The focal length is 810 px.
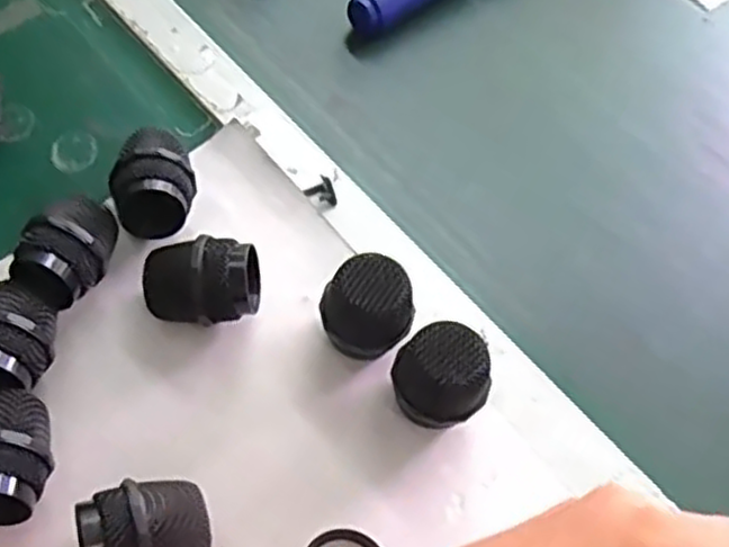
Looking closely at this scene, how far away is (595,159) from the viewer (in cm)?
56.0

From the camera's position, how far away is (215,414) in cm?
42.1

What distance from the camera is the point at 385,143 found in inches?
21.48

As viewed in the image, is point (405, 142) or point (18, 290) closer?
point (18, 290)

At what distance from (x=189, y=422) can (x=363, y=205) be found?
0.581 feet

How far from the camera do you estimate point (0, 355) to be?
0.385 meters

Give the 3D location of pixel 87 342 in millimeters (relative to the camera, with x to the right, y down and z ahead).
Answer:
(-155, 39, 434)

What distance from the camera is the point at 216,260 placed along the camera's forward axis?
0.418 m

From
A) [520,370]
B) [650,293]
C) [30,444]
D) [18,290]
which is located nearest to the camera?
[30,444]

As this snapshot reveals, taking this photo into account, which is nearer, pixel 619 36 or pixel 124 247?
pixel 124 247

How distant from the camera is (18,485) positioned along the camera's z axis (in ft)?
1.189

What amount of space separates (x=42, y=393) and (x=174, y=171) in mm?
144

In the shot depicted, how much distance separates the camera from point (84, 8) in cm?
56.1

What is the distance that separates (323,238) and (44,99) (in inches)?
8.10

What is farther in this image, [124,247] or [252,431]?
[124,247]

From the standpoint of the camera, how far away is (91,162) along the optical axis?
19.67 inches

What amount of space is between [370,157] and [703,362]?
0.769 feet

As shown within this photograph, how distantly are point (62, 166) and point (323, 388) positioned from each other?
22.4 cm

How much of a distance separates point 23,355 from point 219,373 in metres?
0.104

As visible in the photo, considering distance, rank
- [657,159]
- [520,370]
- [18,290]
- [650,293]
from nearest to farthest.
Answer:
[18,290]
[520,370]
[650,293]
[657,159]

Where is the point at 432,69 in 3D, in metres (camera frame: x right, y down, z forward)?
(0.044, -0.142, 0.588)

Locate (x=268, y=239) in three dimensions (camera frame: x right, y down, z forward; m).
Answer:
(-0.059, -0.020, 0.481)

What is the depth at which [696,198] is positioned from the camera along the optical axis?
1.810ft
